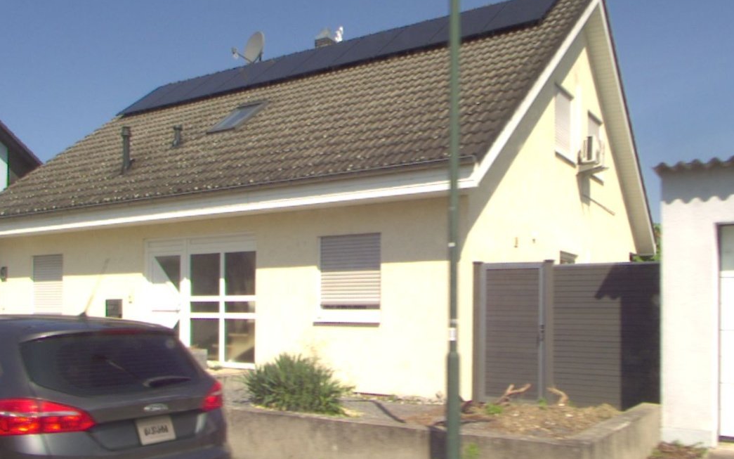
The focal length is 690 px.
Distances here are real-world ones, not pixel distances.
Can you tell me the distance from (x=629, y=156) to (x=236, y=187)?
9.59 metres

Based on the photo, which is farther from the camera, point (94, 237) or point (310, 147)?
point (94, 237)

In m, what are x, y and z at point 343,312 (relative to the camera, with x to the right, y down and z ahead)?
(-0.34, 1.21, 10.37)

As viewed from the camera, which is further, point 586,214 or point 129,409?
point 586,214

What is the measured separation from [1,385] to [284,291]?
7.23 metres

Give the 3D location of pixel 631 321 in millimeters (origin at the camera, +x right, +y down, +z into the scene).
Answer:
(3156, 1050, 8069)

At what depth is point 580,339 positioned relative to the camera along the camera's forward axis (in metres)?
8.43

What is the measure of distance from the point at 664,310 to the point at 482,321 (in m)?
2.50

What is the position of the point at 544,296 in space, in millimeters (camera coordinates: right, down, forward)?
(2282, 829, 8758)

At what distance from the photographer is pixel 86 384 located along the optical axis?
156 inches

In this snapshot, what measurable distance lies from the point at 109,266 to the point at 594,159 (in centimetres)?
949

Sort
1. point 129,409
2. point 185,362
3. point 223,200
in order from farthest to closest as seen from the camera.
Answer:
point 223,200 > point 185,362 > point 129,409

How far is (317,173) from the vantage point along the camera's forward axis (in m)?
9.98

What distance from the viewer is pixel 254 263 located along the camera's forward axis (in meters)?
11.7

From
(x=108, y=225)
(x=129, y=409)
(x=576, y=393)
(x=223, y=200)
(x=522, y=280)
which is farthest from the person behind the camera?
(x=108, y=225)

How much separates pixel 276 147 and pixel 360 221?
2.42 metres

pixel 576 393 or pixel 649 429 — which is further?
pixel 576 393

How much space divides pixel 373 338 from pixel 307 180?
237 cm

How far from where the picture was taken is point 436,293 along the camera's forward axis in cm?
942

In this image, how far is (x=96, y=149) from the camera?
1667cm

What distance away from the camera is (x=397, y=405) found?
28.4 ft

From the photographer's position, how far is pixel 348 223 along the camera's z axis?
10.4 metres

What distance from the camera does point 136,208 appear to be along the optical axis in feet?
40.1
